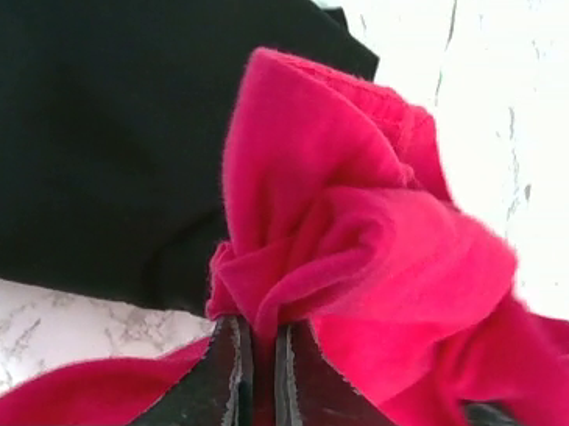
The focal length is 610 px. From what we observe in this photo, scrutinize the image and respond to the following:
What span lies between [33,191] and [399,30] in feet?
0.81

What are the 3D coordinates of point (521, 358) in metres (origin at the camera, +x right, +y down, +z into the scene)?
(0.088, 0.054, 0.226)

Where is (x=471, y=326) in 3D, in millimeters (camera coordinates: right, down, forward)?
(70, 43, 227)

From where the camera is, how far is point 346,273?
0.445 feet

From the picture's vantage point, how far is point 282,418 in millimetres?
81

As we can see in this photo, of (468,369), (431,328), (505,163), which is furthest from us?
(505,163)

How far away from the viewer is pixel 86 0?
292mm

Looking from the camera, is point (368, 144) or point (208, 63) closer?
point (368, 144)

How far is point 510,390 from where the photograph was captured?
0.743ft

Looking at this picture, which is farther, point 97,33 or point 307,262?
point 97,33

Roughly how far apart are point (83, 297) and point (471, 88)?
298mm

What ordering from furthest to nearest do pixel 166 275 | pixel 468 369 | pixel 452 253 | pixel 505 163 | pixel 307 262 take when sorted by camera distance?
pixel 505 163 > pixel 166 275 > pixel 468 369 > pixel 452 253 > pixel 307 262

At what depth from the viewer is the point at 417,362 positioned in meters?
0.21

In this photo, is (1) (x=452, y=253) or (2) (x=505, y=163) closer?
(1) (x=452, y=253)

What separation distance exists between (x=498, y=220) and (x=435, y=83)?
12.6 cm

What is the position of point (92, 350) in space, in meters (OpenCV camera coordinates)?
(-0.111, 0.080, 0.348)

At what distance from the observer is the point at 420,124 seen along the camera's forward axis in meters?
0.19

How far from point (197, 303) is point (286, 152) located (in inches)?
8.66

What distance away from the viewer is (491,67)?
444mm

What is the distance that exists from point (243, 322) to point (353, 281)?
28 millimetres

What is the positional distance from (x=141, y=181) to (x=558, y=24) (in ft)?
1.12

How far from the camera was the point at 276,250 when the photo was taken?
139mm

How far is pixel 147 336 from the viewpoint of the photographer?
36.2 cm
